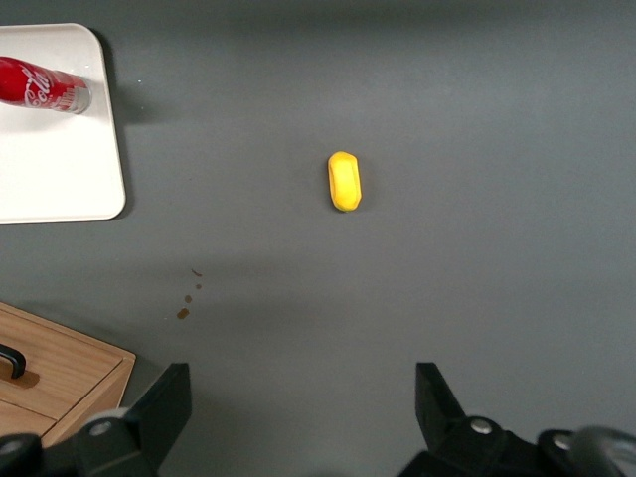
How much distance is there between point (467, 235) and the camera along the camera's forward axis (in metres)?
0.576

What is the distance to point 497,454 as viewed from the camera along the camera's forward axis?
0.280 ft

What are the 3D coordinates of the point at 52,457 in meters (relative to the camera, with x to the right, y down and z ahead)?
(-0.067, 0.054, 0.094)

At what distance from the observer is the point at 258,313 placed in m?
0.608

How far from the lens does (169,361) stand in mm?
630

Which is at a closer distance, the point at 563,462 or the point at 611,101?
the point at 563,462

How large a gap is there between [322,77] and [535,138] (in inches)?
12.41

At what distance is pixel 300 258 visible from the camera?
587mm

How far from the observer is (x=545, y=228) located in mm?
573

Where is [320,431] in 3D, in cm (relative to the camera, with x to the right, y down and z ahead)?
(-0.4, 33.3, 65.8)

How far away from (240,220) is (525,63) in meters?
0.457

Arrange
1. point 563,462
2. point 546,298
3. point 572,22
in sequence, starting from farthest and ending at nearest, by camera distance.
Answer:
1. point 546,298
2. point 572,22
3. point 563,462

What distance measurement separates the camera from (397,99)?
0.533m

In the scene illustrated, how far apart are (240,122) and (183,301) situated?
291 millimetres

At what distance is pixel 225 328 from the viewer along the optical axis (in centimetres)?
61.5

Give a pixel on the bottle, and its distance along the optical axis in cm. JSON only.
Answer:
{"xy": [43, 86], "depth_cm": 44.8}

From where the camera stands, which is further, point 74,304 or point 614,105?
point 74,304

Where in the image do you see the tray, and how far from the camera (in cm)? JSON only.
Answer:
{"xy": [50, 169], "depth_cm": 55.9}

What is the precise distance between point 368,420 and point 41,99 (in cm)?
66.3
